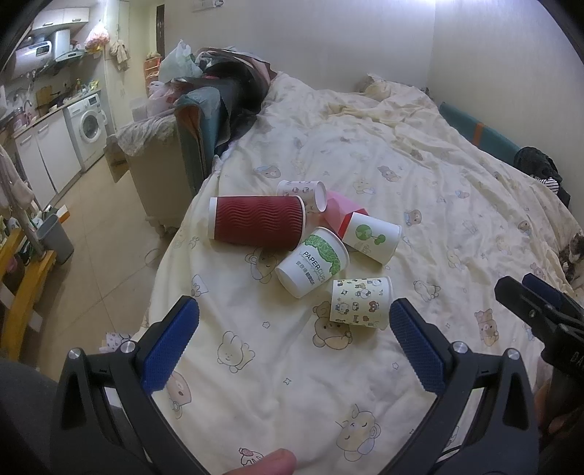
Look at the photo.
What's the camera's distance to point x=321, y=398 (centimetres)?
Depth: 18.8 cm.
closest to cam between point x=186, y=334 and point x=359, y=290?
It looks like point x=186, y=334 is nearer.
How far away does point x=430, y=303 sit from the point where this was shot (centimetres)?
The depth is 29.9 cm.
Say the depth of point x=390, y=211. (Unit: centimetres)
The camera is 45.1 cm from point x=390, y=211.
